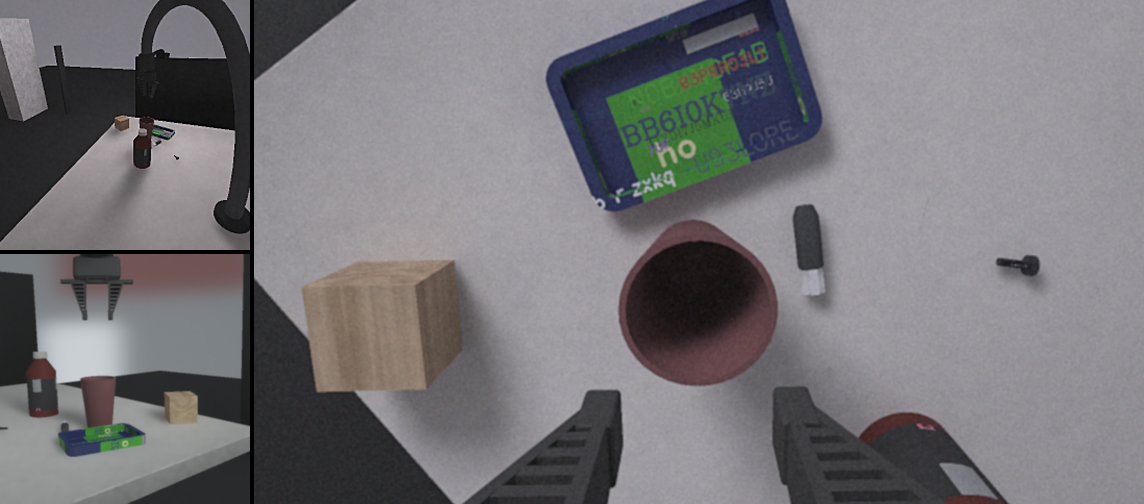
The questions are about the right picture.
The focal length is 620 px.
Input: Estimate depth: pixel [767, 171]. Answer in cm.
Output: I'd estimate 34.0 cm.
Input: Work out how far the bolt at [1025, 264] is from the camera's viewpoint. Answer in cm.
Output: The depth is 34.8 cm.
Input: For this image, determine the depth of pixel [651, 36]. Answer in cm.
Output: Depth: 30.8 cm.
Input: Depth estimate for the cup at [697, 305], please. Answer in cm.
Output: About 33.7 cm from the camera.
